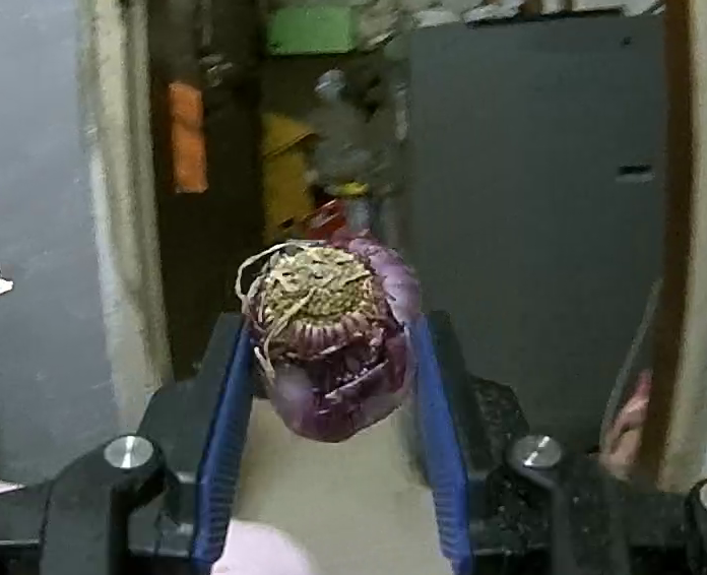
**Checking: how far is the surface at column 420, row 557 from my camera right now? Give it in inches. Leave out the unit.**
39.2

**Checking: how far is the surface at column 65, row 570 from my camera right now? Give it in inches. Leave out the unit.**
2.3

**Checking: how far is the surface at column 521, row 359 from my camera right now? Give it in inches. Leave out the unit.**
42.9

